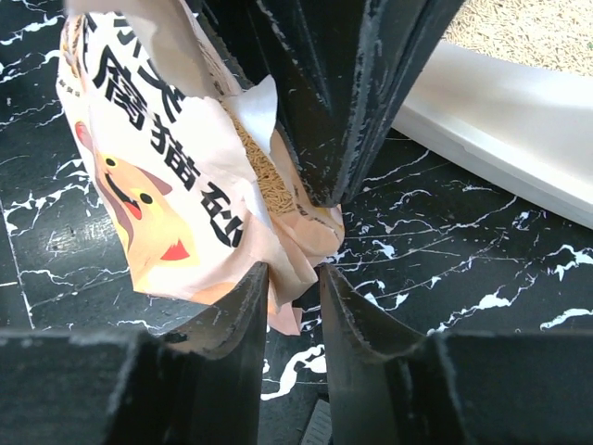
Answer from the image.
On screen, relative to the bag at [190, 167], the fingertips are lower.
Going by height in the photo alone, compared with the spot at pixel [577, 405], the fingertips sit higher.
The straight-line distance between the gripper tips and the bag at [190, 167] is 5.9cm.
